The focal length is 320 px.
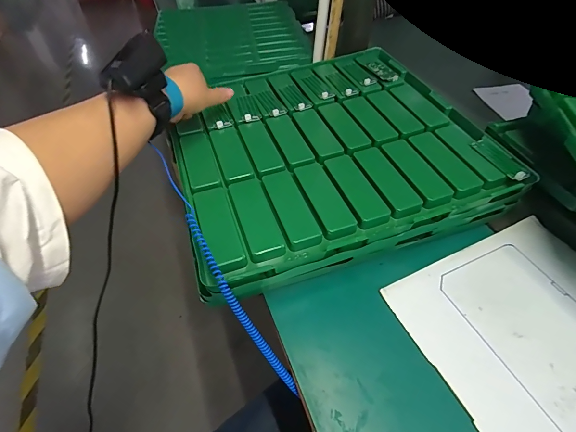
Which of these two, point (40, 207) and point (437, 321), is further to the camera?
point (437, 321)

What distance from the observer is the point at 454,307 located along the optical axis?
0.341 meters

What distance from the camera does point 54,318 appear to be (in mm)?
1111

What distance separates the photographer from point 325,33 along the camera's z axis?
60.0 centimetres

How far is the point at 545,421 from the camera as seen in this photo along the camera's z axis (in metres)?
0.273

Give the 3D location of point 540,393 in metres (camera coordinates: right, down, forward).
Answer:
(0.226, 0.159, 0.286)

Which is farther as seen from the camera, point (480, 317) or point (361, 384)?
point (480, 317)

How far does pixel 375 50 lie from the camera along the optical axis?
581mm

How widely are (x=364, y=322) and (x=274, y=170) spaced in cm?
20.7

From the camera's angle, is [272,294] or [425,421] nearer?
[425,421]

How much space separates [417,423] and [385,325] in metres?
0.087

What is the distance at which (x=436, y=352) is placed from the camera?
0.316 metres

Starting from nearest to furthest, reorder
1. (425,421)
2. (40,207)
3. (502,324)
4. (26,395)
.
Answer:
(40,207), (425,421), (502,324), (26,395)

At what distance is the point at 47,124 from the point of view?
0.899 feet

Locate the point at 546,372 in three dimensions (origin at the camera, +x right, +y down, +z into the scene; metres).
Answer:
(0.242, 0.146, 0.299)

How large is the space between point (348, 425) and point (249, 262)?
17.0 centimetres

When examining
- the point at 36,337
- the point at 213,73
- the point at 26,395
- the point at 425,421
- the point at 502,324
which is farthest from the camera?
the point at 36,337

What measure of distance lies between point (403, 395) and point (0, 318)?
1.030ft

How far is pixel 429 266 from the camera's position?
1.227 ft

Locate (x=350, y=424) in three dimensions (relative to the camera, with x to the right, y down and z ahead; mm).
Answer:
(54, 181, 277)

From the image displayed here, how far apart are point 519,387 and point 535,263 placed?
15.0cm

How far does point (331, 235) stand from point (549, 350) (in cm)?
23.6

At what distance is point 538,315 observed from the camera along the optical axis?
1.086 feet
